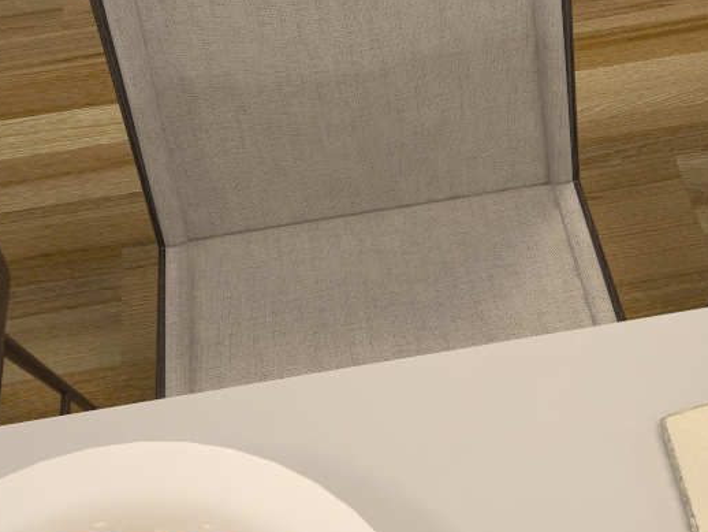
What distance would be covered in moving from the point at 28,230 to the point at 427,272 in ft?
2.85

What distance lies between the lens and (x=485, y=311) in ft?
3.46

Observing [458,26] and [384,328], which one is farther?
[384,328]

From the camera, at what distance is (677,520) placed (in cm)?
62

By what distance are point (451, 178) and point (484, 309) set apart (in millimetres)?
137

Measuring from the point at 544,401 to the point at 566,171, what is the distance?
0.48 m

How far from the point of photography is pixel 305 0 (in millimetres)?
941

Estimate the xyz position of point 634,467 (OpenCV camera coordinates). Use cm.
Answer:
(15, 10, 64)

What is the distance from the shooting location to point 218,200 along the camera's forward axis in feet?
3.65

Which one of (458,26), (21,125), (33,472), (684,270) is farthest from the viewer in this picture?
(21,125)

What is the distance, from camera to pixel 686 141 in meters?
1.74

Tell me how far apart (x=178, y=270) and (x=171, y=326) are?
62 mm

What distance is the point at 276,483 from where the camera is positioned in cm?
62

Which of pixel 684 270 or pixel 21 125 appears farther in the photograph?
pixel 21 125

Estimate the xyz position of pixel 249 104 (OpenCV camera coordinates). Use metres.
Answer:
(-0.09, -0.14, 1.02)

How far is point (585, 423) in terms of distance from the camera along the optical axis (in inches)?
25.9

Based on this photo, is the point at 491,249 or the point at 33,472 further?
the point at 491,249

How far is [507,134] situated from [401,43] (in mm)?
159

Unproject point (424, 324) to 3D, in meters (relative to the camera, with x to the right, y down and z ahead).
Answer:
(0.06, 0.05, 1.05)

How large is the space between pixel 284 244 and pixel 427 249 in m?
0.13

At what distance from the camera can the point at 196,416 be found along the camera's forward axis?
688mm

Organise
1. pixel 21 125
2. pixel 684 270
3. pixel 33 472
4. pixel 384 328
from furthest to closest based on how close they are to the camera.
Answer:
pixel 21 125 → pixel 684 270 → pixel 384 328 → pixel 33 472

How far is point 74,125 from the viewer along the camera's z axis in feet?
6.19
